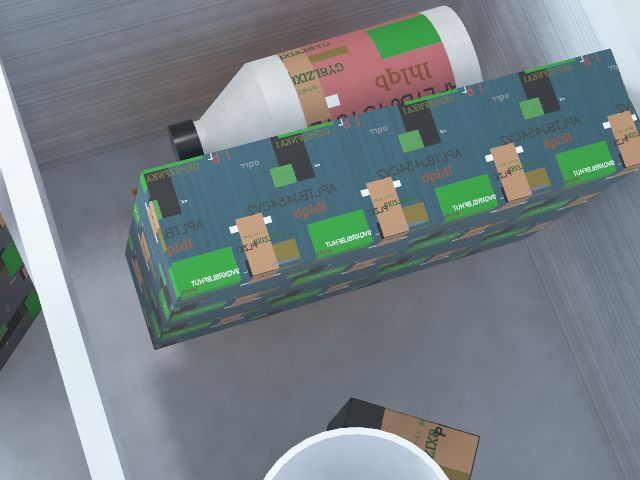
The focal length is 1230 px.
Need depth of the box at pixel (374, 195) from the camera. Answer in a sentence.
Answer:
It's roughly 52.8 cm from the lens.
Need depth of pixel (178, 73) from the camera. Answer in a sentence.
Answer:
It's roughly 71.8 cm from the lens.
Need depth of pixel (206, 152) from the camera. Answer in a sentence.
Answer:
It's roughly 64.9 cm from the lens.
